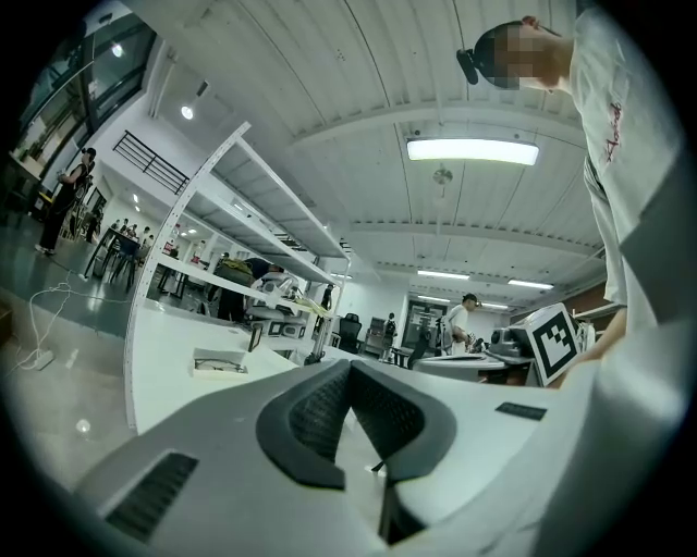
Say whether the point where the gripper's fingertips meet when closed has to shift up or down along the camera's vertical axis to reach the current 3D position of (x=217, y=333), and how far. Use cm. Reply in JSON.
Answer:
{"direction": "down", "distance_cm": 22.8}

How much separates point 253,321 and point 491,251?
161.09 inches

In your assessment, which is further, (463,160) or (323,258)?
(323,258)

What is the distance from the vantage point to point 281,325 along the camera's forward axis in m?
1.631

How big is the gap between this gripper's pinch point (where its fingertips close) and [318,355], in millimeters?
495

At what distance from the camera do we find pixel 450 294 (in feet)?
15.718

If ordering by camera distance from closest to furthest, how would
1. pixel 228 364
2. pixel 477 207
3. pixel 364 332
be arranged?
pixel 228 364 < pixel 477 207 < pixel 364 332

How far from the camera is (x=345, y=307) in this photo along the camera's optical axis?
509.0 cm

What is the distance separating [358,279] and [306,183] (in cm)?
352.1

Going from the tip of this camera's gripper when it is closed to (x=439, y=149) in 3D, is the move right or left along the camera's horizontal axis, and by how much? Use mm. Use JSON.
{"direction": "right", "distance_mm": 799}

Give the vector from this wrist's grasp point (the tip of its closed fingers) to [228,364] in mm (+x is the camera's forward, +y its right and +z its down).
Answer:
(290, -368, 216)

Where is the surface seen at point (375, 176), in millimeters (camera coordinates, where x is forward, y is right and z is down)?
(2017, 388, -1366)

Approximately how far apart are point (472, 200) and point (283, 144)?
8.379ft

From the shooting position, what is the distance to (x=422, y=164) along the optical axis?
1.630 m

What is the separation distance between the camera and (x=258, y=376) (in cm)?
44.2

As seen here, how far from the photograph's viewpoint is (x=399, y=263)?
4.502m

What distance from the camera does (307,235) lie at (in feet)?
6.255

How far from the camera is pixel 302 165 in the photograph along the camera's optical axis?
194.5 centimetres

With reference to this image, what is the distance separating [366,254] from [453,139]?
3329mm

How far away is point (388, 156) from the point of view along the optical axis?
1.656 meters

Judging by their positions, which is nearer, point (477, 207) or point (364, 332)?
point (477, 207)

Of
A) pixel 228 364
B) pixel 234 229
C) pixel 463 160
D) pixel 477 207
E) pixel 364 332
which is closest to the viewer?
pixel 228 364

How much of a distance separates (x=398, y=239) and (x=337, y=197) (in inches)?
61.44

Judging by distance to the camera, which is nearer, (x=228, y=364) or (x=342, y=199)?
(x=228, y=364)

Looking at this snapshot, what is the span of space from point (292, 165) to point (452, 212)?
7.862 feet

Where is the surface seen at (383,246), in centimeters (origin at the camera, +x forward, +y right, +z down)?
(382.7, 88.8, -72.8)

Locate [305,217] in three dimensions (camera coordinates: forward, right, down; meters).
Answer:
(1.491, -0.393, -0.572)
